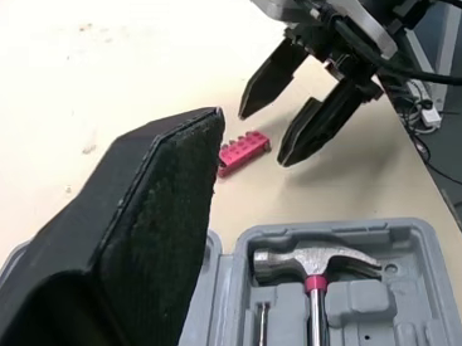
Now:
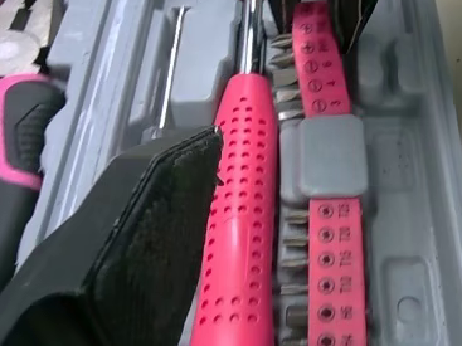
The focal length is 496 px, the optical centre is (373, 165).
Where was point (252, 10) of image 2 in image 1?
[316, 305]
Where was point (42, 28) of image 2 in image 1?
hidden
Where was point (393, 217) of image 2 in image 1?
out of view
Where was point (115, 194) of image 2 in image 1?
on the gripper
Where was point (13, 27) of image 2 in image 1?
hidden
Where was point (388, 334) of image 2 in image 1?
out of view
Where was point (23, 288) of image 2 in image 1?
on the gripper
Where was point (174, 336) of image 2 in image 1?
on the gripper
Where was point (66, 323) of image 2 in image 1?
on the gripper
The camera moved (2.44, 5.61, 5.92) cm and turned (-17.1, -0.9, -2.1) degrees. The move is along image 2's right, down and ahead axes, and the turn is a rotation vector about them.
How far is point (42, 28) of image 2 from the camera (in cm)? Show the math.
In image 1: hidden, so can't triangulate
Depth by eye ≈ 18.0 cm
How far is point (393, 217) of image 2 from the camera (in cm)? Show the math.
In image 1: out of view, so can't triangulate
Depth by eye ≈ 16.3 cm
